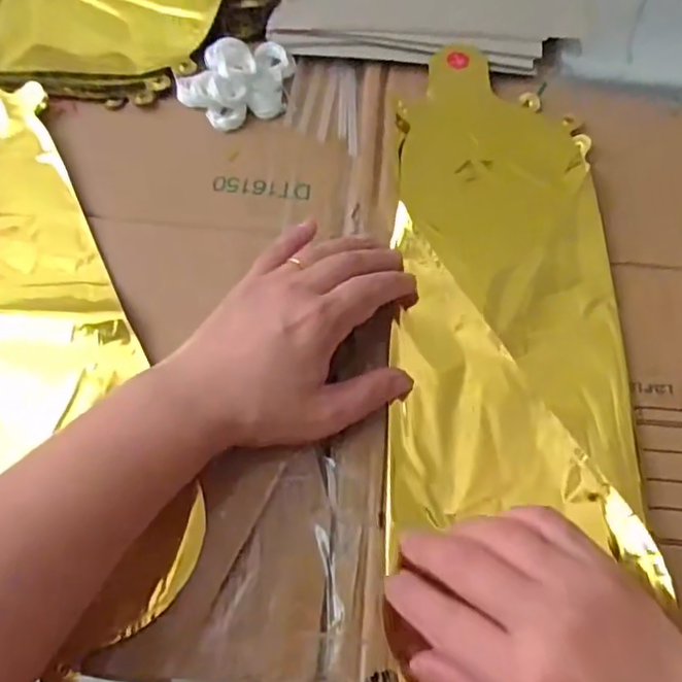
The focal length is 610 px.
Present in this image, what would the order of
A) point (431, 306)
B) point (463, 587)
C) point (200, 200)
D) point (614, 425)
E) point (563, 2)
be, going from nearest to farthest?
point (463, 587) < point (614, 425) < point (431, 306) < point (200, 200) < point (563, 2)

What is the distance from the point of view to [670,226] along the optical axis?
1.260ft

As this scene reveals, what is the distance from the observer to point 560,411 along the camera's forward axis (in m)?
0.325

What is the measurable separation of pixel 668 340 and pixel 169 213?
0.311 m

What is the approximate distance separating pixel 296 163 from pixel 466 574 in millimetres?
280

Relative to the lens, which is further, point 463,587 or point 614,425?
point 614,425

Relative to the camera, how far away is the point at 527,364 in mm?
340

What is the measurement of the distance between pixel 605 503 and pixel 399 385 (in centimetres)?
11.6

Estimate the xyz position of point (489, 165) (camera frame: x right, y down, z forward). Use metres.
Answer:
(0.098, -0.116, 0.402)

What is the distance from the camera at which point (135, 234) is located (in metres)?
0.382

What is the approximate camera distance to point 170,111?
0.428 metres

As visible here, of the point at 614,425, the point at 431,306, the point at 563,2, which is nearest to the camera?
the point at 614,425

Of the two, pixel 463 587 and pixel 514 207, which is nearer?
pixel 463 587

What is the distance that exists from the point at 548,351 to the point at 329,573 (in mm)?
169

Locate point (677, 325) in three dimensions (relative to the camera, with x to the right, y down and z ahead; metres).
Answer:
(0.196, -0.009, 0.355)

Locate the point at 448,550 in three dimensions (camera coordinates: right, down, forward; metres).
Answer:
(0.046, 0.090, 0.261)

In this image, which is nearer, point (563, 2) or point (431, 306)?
point (431, 306)

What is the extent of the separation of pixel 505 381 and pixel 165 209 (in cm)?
23.6

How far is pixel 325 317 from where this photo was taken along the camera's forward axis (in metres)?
0.298

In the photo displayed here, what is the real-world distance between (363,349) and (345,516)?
0.303ft

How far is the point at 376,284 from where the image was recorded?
1.038ft

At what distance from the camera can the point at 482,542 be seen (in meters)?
0.257

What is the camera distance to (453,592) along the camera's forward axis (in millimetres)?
252
